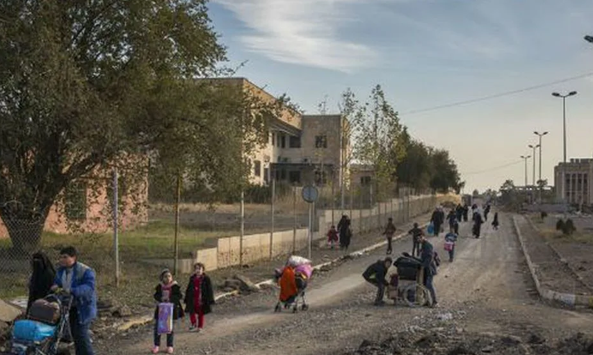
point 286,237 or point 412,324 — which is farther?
point 286,237

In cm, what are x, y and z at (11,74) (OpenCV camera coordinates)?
(-569, -206, 1504)

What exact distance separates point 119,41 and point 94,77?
1.05 meters

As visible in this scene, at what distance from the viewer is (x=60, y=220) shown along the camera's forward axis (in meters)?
20.7

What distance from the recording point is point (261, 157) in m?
68.9

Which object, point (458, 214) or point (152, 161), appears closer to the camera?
point (152, 161)

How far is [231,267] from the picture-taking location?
71.5ft

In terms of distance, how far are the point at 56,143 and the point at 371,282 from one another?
27.0 ft

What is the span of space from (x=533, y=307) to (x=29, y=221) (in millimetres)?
11158

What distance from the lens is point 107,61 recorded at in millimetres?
17886

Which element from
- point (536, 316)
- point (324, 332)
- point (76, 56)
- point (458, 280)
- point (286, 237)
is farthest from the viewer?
point (286, 237)

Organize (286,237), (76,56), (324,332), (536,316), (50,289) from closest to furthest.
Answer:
1. (50,289)
2. (324,332)
3. (536,316)
4. (76,56)
5. (286,237)

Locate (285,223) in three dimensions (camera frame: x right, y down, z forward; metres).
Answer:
(-0.48, 2.12, 34.69)

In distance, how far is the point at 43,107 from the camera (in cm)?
1535

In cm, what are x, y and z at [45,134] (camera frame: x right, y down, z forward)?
(-576, -98, 1734)

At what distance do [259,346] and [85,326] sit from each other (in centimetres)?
283

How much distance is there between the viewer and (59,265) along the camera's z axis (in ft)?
29.6

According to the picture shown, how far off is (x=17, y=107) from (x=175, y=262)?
519cm

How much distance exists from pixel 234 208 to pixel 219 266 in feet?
67.4

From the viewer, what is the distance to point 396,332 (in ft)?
37.5

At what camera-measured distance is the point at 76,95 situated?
1610cm

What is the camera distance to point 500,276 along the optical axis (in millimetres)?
22396

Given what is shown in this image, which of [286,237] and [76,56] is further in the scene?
[286,237]
